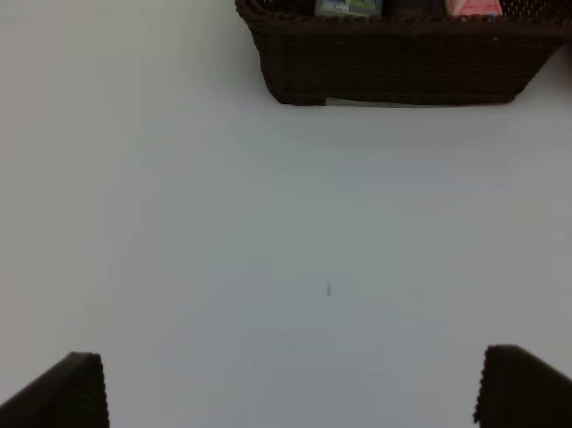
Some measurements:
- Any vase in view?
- No.
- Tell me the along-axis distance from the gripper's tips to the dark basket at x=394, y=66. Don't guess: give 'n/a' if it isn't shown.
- 400mm.
